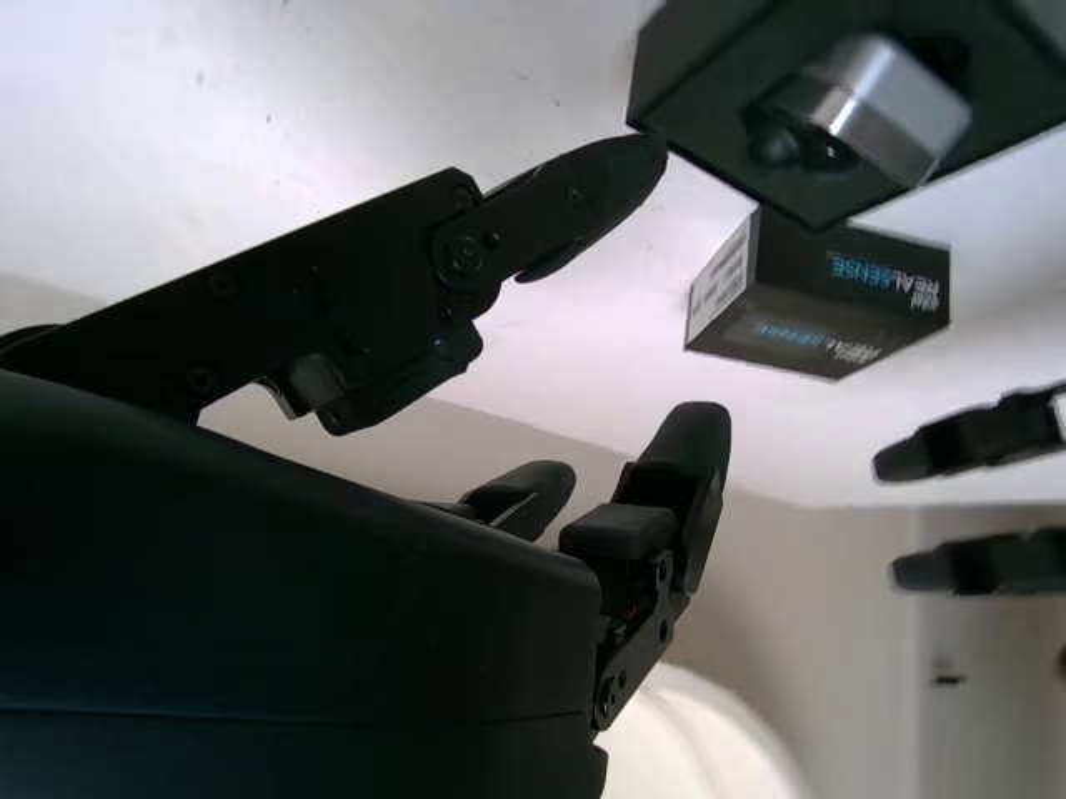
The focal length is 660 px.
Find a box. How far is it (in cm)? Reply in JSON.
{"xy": [790, 298], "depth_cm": 28.7}
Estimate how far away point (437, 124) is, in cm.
27.7
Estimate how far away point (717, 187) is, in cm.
28.3
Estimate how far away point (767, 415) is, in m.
0.596
